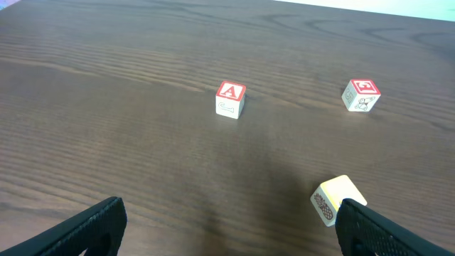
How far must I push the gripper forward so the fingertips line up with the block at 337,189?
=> about 8 cm
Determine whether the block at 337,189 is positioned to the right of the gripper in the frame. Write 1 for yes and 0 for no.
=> 1
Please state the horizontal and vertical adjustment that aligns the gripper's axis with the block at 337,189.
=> right: 9 cm; down: 6 cm
